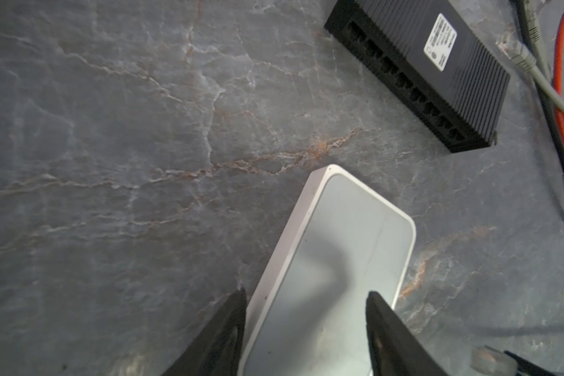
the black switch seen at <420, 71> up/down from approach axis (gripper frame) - 88 millimetres up
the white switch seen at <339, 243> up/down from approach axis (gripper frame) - 15 millimetres up
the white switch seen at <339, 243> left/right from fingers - 20 millimetres to the right
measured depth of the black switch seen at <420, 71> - 134 millimetres
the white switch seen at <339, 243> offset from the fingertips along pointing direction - 22 millimetres
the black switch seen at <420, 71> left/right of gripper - right
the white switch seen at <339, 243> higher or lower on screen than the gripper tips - higher
